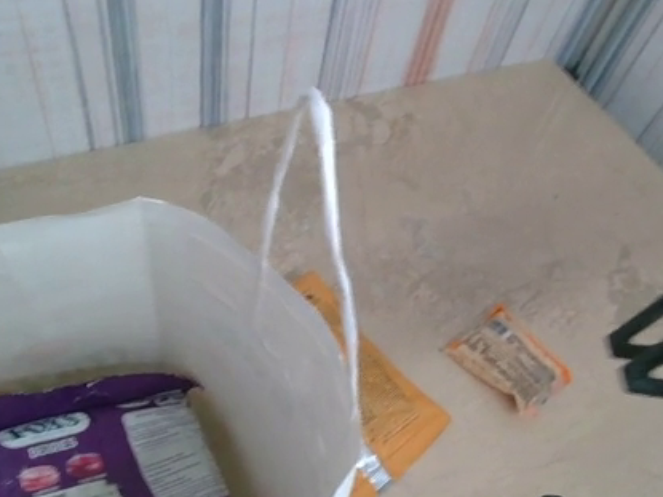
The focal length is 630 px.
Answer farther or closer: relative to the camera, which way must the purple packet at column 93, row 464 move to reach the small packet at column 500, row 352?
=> Farther
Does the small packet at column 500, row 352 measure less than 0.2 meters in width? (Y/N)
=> Y
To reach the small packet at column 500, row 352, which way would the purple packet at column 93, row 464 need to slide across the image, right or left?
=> Right
